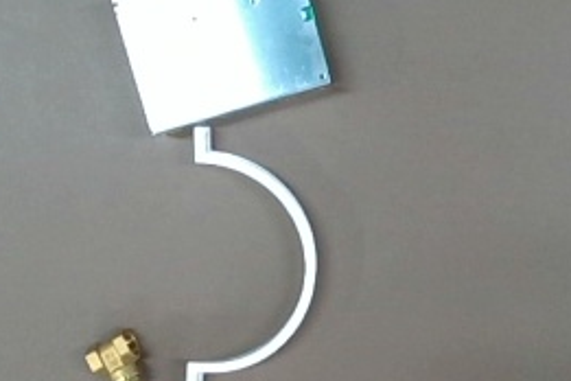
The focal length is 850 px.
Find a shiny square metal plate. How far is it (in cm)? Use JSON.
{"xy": [219, 33], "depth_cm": 57.7}
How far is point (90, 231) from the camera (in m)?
0.640
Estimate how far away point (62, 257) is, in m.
0.644
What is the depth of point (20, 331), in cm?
65.5
